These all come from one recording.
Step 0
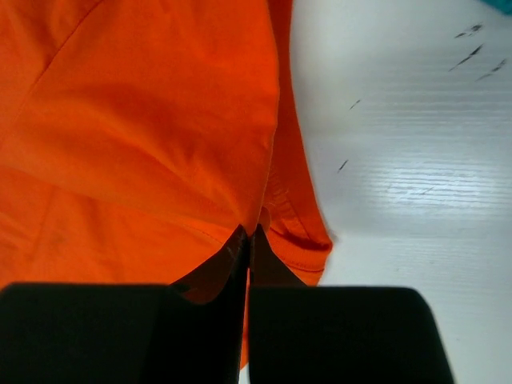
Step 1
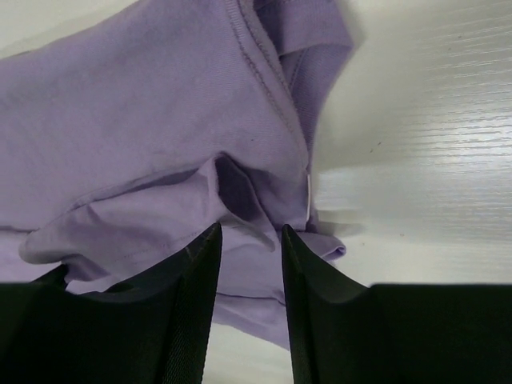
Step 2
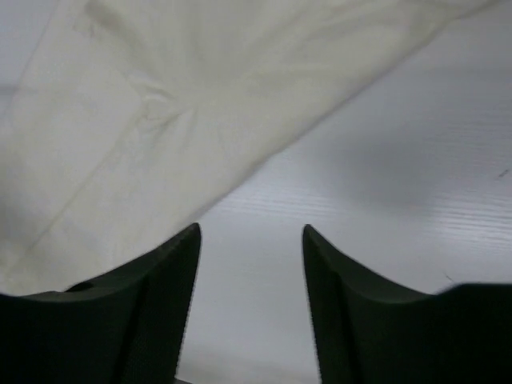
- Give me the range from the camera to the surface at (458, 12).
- 0.190 m.
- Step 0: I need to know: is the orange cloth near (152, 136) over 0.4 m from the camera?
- No.
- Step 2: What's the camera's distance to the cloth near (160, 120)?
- 0.279 m.
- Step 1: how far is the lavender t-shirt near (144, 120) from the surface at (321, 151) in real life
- 0.097 m.
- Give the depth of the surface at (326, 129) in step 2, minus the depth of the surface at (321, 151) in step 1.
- 0.085 m.
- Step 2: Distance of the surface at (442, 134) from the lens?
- 0.218 m.
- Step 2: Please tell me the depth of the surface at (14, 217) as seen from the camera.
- 0.405 m.
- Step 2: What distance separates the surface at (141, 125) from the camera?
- 0.287 m.
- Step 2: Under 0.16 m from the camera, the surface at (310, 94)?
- No.
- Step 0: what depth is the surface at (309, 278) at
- 0.222 m.
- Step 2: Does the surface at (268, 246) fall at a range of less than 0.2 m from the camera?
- No.
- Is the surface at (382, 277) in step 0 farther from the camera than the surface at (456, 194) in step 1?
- Yes.
